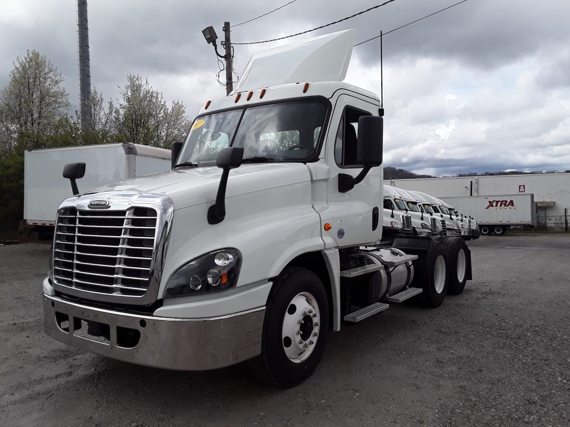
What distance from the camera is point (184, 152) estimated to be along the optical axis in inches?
202

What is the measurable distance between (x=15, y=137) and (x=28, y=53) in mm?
5874

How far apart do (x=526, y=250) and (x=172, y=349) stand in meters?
19.6

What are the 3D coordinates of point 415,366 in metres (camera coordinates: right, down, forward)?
(1.32, 1.54, 4.48)

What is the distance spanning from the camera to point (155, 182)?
378 centimetres

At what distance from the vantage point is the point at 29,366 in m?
4.44

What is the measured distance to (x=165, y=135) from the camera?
29078 millimetres

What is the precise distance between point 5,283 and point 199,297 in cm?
793

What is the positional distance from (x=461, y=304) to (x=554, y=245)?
19.0 m

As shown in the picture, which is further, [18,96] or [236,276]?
[18,96]

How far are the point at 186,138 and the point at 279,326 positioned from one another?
2694mm

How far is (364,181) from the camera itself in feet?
16.4

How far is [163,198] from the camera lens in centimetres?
322

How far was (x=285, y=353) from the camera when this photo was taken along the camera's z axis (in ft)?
12.1

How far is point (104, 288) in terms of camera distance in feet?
11.1

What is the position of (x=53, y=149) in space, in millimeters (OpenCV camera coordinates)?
(-7406, -2063, 14242)

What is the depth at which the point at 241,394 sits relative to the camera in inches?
149

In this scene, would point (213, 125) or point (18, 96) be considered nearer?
point (213, 125)

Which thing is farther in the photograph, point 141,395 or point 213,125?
point 213,125

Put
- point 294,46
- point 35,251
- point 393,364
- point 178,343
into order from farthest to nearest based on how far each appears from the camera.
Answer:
point 35,251 > point 294,46 > point 393,364 > point 178,343

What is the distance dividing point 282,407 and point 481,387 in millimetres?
1809

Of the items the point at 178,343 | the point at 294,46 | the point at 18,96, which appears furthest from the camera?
the point at 18,96

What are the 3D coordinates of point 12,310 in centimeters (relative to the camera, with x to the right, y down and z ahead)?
(-424, 150, 690)
